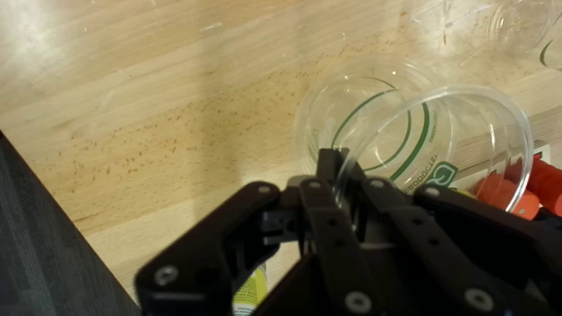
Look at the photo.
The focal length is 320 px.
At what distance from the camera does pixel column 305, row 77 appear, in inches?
Approximately 10.6 inches.
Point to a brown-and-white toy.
No brown-and-white toy in this image.
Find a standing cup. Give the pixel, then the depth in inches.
column 347, row 105, 11.0 inches
